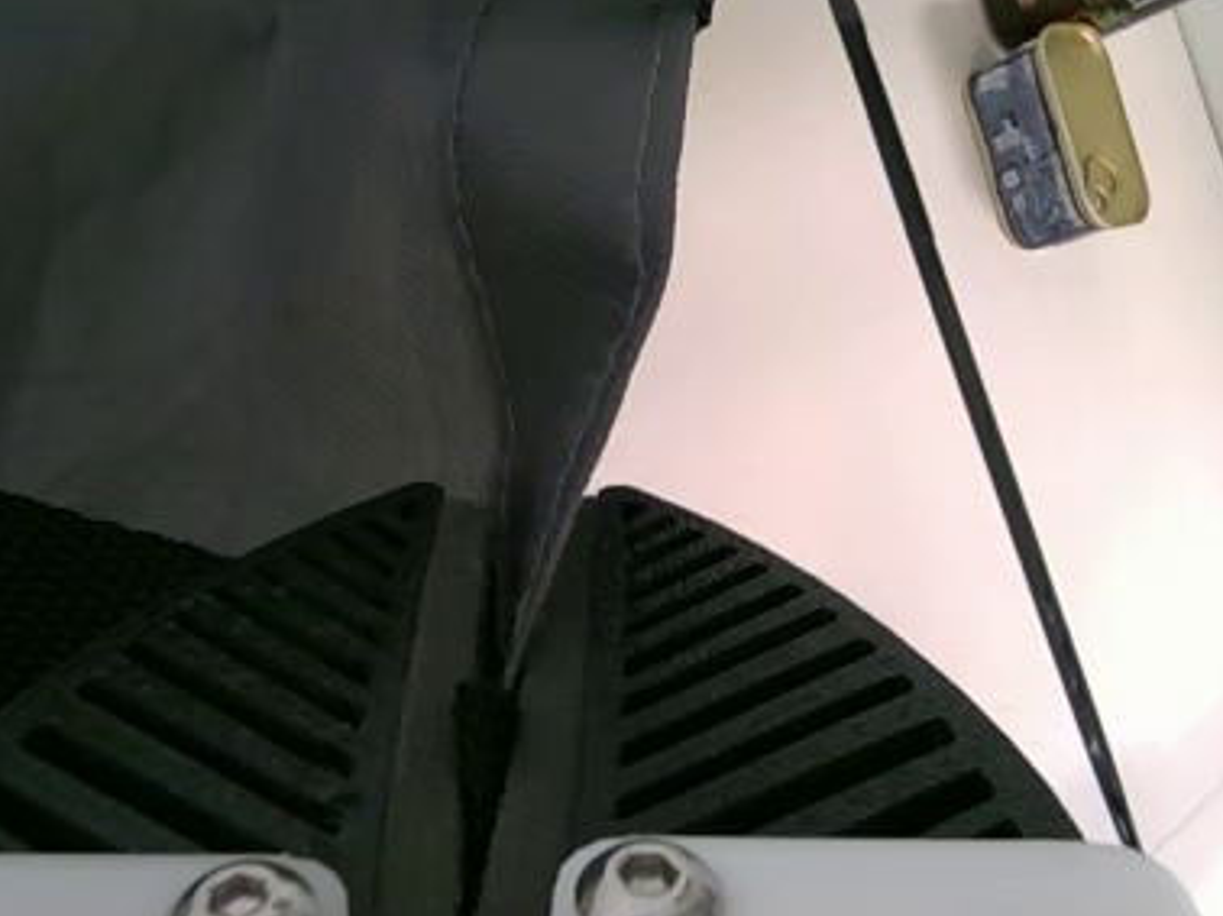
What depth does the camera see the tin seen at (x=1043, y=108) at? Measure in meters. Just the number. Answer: 0.582
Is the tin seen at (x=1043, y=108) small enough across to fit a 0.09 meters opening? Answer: Yes
